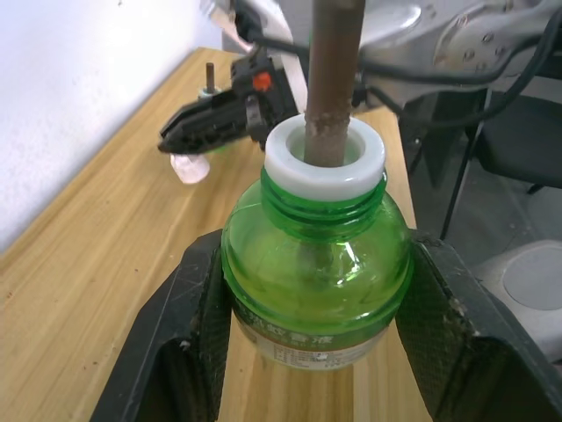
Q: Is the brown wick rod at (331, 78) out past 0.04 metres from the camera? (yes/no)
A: yes
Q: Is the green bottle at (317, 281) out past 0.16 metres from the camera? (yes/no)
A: no
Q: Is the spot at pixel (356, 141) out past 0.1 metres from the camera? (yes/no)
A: no
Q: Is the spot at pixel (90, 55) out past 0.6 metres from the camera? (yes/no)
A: no
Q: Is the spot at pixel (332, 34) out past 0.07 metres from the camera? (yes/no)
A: no
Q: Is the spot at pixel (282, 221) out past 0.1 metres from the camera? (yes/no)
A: no
